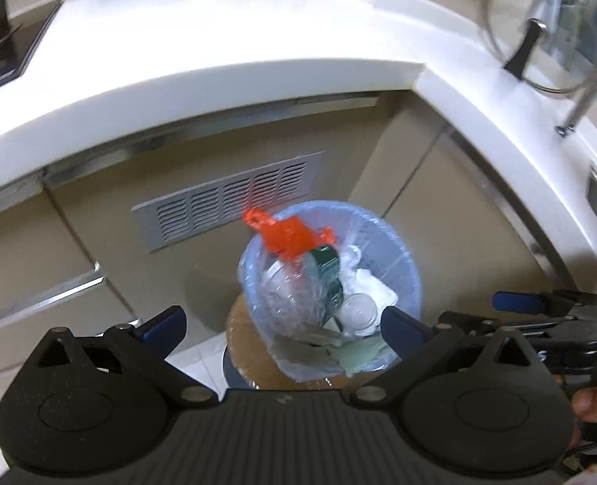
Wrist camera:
**Estimate how far from the lens pixel column 467, row 103 is. Round it.**
10 inches

**How far from the camera would you say pixel column 488, row 250 is? Round it.**
13 inches

**From the camera's point of view, is pixel column 444, row 444 more than 3 inches away? (yes/no)**
no

